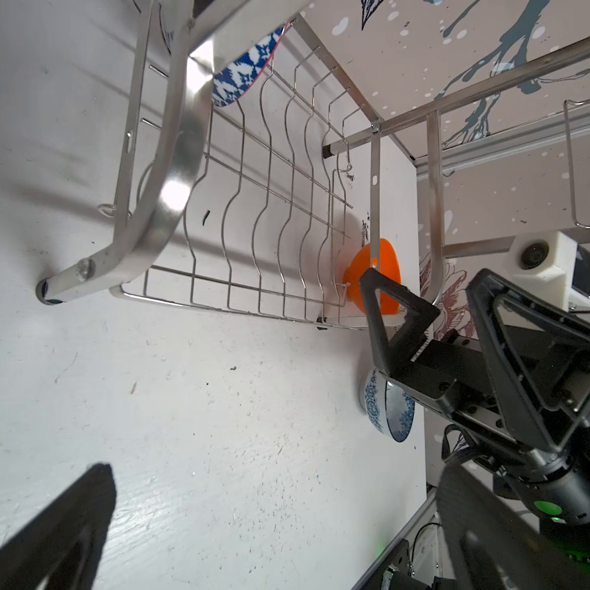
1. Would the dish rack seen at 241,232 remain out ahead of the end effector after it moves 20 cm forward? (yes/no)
yes
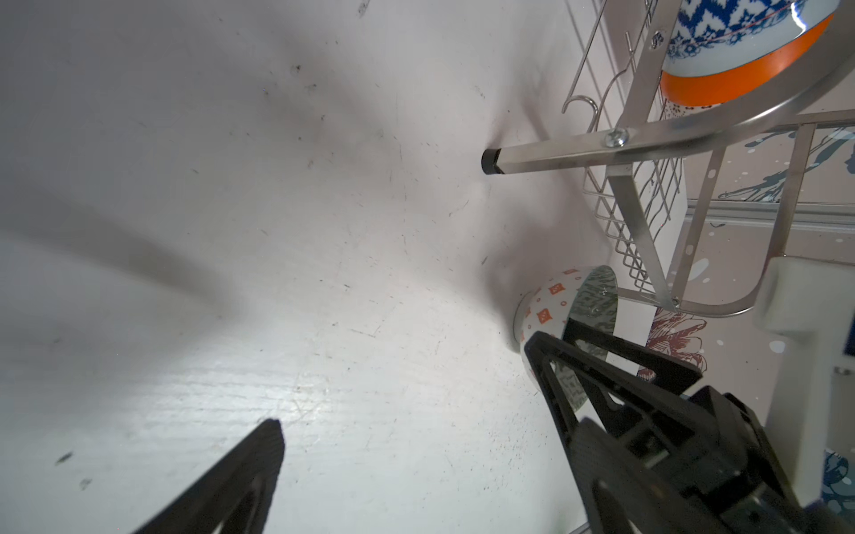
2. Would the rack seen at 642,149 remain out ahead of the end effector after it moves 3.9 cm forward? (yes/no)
yes
